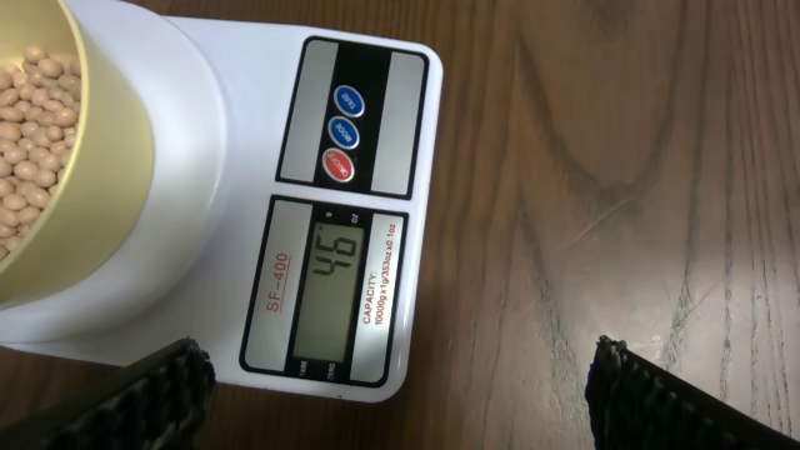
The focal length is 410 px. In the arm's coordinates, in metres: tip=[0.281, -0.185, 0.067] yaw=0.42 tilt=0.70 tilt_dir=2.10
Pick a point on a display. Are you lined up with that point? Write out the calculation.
Display: pixel (334, 256)
Going straight down, the gripper lands at: (417, 350)
Error right in the image ≈ -0.031 m
Error up in the image ≈ 0.036 m
Image right, in the arm's axes = (cos(yaw), sin(yaw)) = (cos(0.42), sin(0.42)) = (0.913, 0.408)
Image up, in the arm's axes = (-sin(yaw), cos(yaw)) = (-0.408, 0.913)
Move = error right * image right + error up * image up = -0.031 * (0.913, 0.408) + 0.036 * (-0.408, 0.913) = (-0.043, 0.020) m
Target = tip + move = (0.281, -0.185) + (-0.043, 0.020) = (0.238, -0.165) m
Distance to move = sqrt((-0.043)^2 + 0.020^2) = 0.047 m
Lined up (within 0.02 m)? 0.047 >= 0.02, so no
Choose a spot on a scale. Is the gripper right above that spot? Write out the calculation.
Scale: pixel (263, 266)
Going straight down, the gripper lands at: (417, 350)
Error right in the image ≈ -0.058 m
Error up in the image ≈ 0.031 m
Image right, in the arm's axes = (cos(yaw), sin(yaw)) = (cos(0.42), sin(0.42)) = (0.913, 0.408)
Image up, in the arm's axes = (-sin(yaw), cos(yaw)) = (-0.408, 0.913)
Move = error right * image right + error up * image up = -0.058 * (0.913, 0.408) + 0.031 * (-0.408, 0.913) = (-0.066, 0.005) m
Target = tip + move = (0.281, -0.185) + (-0.066, 0.005) = (0.215, -0.180) m
Distance to move = sqrt((-0.066)^2 + 0.005^2) = 0.066 m
Lined up (within 0.02 m)? 0.066 >= 0.02, so no
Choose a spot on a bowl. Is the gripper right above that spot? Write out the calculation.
Bowl: pixel (81, 229)
Going straight down, the gripper lands at: (417, 350)
Error right in the image ≈ -0.092 m
Error up in the image ≈ 0.035 m
Image right, in the arm's axes = (cos(yaw), sin(yaw)) = (cos(0.42), sin(0.42)) = (0.913, 0.408)
Image up, in the arm's axes = (-sin(yaw), cos(yaw)) = (-0.408, 0.913)
Move = error right * image right + error up * image up = -0.092 * (0.913, 0.408) + 0.035 * (-0.408, 0.913) = (-0.098, -0.006) m
Target = tip + move = (0.281, -0.185) + (-0.098, -0.006) = (0.183, -0.191) m
Distance to move = sqrt((-0.098)^2 + (-0.006)^2) = 0.098 m
Lined up (within 0.02 m)? 0.098 >= 0.02, so no
